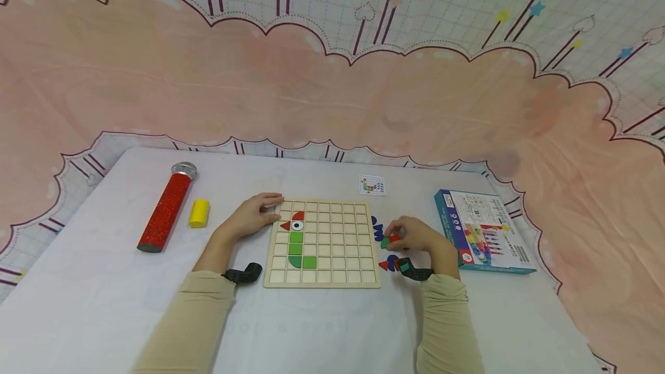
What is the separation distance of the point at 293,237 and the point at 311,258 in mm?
64

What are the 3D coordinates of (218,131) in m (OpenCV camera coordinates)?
(-0.290, -0.148, 0.600)

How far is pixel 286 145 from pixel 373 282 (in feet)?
1.362

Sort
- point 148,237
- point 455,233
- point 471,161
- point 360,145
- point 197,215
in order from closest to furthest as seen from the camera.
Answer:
point 148,237, point 197,215, point 455,233, point 360,145, point 471,161

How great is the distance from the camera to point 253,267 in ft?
1.486

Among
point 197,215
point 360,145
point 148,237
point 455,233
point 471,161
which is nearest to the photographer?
point 148,237

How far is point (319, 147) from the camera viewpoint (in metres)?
0.657

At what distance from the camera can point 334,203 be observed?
0.604 meters

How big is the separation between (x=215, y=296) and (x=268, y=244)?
0.146 metres

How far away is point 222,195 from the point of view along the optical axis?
0.576 meters

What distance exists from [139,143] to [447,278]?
75.8 cm

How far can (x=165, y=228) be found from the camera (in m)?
0.483

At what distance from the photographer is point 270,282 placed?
1.507 ft

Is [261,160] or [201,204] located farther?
[261,160]

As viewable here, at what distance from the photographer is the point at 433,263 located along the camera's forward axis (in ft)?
1.469

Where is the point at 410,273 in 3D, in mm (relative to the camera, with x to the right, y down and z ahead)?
(125, 166, 435)

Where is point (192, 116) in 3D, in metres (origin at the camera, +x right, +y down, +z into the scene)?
(-0.330, -0.177, 0.558)

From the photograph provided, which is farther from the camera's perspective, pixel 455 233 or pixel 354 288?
pixel 455 233

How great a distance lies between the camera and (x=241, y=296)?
44.0cm

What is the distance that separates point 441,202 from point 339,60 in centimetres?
43.2

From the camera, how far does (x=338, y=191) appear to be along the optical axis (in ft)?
2.076

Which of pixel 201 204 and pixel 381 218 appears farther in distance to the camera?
pixel 381 218

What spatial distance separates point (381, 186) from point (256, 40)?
446 mm
